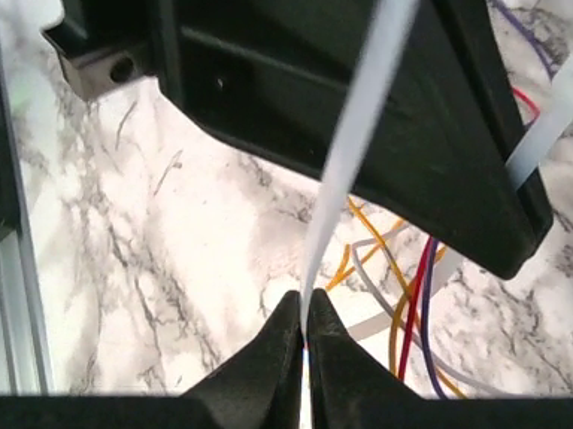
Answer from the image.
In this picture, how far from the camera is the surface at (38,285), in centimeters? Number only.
37.0
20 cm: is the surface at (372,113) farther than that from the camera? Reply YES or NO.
NO.
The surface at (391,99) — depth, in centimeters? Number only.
10.2
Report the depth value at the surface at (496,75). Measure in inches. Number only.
3.9
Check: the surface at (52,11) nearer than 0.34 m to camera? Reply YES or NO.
NO.
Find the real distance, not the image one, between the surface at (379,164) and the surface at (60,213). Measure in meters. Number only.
0.302
